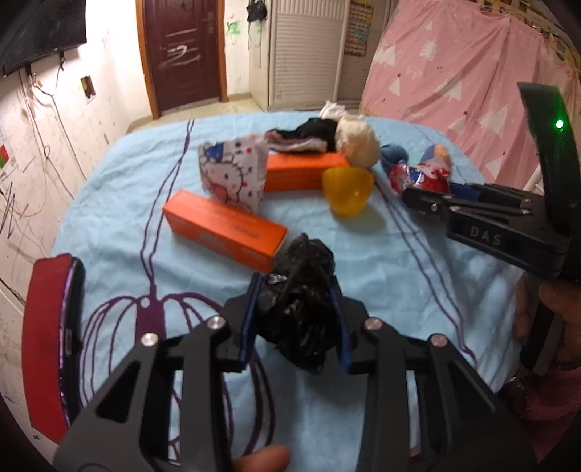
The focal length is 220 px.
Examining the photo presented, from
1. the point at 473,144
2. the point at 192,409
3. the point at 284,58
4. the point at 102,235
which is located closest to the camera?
the point at 192,409

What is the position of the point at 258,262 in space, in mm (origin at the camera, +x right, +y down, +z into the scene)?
(-22, 20, 134)

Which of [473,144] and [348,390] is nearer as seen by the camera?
[348,390]

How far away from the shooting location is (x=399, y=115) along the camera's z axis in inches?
54.22

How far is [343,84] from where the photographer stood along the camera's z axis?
6.607 feet

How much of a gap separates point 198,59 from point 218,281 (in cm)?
259.0

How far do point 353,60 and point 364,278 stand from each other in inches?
99.74

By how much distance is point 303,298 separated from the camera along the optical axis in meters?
0.092

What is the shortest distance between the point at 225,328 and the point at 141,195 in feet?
0.580

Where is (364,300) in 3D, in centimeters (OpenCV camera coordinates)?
(4.5, 4.6, 13.3)

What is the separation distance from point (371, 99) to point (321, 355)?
1.953 metres

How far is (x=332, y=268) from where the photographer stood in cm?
11.7

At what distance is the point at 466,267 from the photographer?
0.151m

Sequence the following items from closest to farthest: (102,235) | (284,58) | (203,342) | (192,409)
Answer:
(192,409)
(203,342)
(102,235)
(284,58)

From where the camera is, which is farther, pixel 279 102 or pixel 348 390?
pixel 279 102

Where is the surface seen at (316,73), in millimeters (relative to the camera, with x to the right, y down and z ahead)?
(215, -1525, 1793)

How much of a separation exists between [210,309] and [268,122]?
0.811 feet

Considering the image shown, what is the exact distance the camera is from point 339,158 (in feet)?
0.635

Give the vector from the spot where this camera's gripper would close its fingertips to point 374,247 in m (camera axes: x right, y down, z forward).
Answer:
(0.061, -0.021, 0.031)

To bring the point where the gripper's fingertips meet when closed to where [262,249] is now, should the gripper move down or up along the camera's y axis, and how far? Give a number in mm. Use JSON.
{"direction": "up", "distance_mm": 23}

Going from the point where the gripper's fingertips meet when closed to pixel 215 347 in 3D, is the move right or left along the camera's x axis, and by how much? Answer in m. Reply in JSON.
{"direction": "left", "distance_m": 0.028}

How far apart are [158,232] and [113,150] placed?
0.206m

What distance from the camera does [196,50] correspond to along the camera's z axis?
159.9 centimetres

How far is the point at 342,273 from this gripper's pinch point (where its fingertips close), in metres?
0.036

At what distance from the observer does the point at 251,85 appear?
209.7 centimetres

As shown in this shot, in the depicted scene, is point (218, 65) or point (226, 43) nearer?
point (226, 43)

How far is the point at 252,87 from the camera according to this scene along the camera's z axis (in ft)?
6.915
